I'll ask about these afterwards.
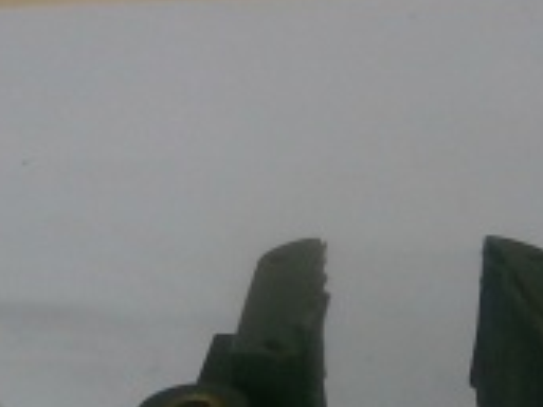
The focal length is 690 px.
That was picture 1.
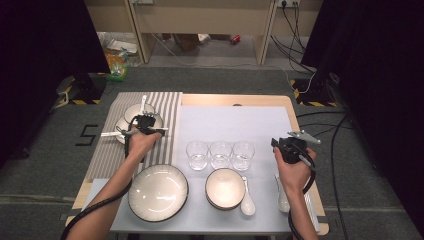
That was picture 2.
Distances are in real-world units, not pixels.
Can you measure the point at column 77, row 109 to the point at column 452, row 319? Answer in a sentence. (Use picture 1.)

The real-world distance between the point at column 77, row 109 and the point at column 452, row 319 is approximately 195 mm.

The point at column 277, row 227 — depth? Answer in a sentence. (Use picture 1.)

Along the camera's viewing axis, the point at column 277, row 227 is 245 mm out.

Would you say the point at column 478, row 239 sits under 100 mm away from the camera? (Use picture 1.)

No.

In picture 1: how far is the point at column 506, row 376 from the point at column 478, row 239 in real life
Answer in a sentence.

The vector from the point at column 478, row 239 to the point at column 506, row 376 has a length of 145 mm.

